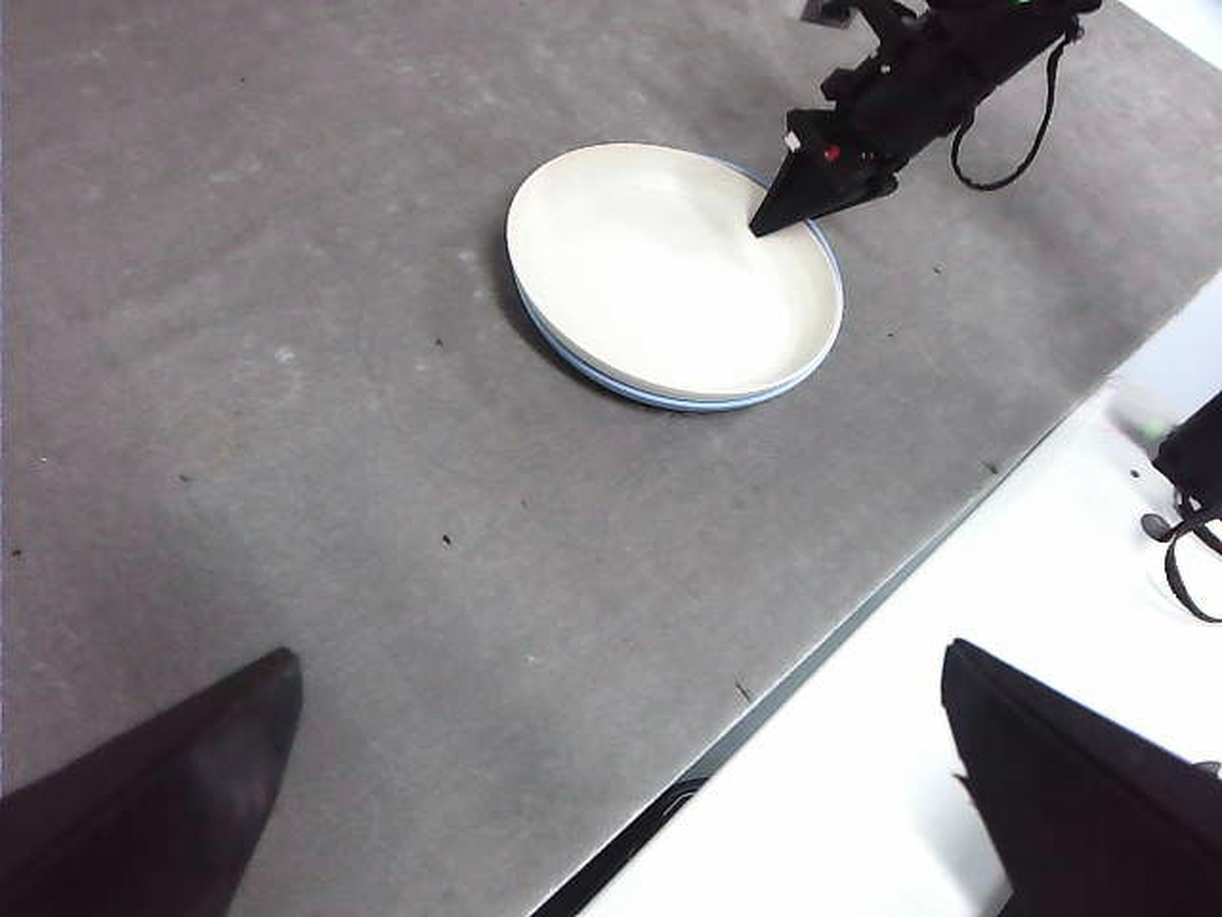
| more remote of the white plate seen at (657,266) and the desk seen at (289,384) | white plate |
